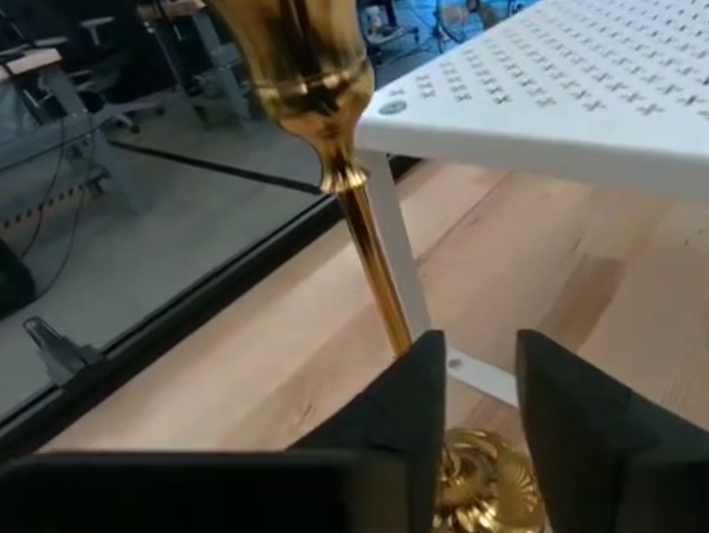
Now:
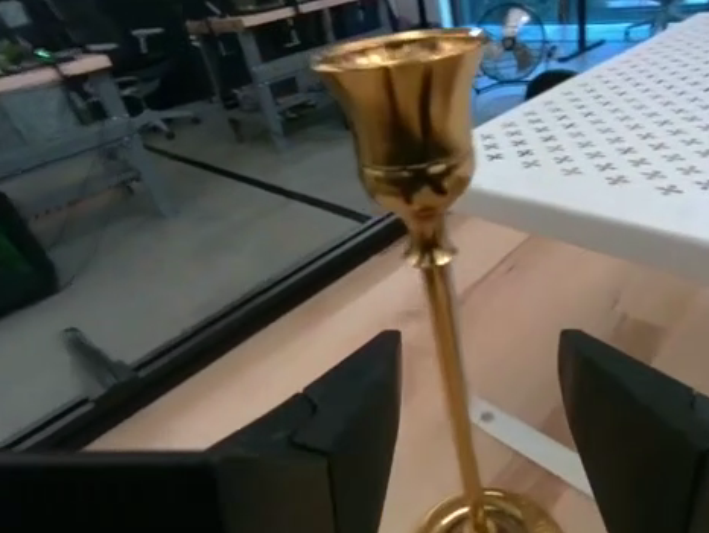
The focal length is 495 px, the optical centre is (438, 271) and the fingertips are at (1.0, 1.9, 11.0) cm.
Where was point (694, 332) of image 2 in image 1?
[655, 264]
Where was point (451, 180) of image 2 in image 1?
[347, 96]
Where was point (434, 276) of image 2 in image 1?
[356, 201]
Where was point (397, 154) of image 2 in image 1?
[287, 64]
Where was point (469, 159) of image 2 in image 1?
[366, 72]
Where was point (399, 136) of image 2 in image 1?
[285, 39]
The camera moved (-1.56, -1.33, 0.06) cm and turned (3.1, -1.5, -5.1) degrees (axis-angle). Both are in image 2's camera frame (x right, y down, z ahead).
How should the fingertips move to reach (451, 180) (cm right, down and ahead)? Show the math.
In image 1: (347, 96)
Lens distortion: small
Corrected for the turn = (347, 96) rotated by (-3.1, 1.5, 5.1) degrees = (376, 120)
Shift in x = 376 - 451 = -75 px
Pixels from centre = 376 - 438 = -62 px
Depth = (focal length * move right - pixels from centre * move ahead) / shift = (495 * (-1.56) - (-62) * 0.06) / (-75) = (-772.2 - (-3.72)) / (-75) = -768.48 / (-75) = 10.2 cm
Right of the camera = (x - centre x) * depth / focal length = (451 - 438) * 10.2 / 495 = 0.3 cm
Down from the camera = (y - centre y) * depth / focal length = (180 - 271) * 10.2 / 495 = -1.9 cm
From the fingertips = (right, down, depth) - fingertips = (0.3, -1.9, 10.2) - (1.0, 1.9, 11.0) = (-0.7, -3.8, -0.8) cm
Between the fingers? no
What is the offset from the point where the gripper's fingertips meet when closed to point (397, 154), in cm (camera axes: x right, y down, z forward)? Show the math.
In image 1: (287, 64)
Lens distortion: small
Corrected for the turn = (287, 64) rotated by (-3.1, 1.5, 5.1) degrees = (321, 85)
Shift in x = 321 - 397 = -76 px
Pixels from centre = 321 - 438 = -117 px
Depth = (focal length * move right - pixels from centre * move ahead) / shift = (495 * (-1.56) - (-117) * 0.06) / (-76) = (-772.2 - (-7.02)) / (-76) = -765.18 / (-76) = 10.1 cm
Right of the camera = (x - centre x) * depth / focal length = (397 - 438) * 10.1 / 495 = -0.8 cm
Down from the camera = (y - centre y) * depth / focal length = (154 - 271) * 10.1 / 495 = -2.4 cm
From the fingertips = (right, down, depth) - fingertips = (-0.8, -2.4, 10.1) - (1.0, 1.9, 11.0) = (-1.8, -4.3, -0.9) cm
Between the fingers? no
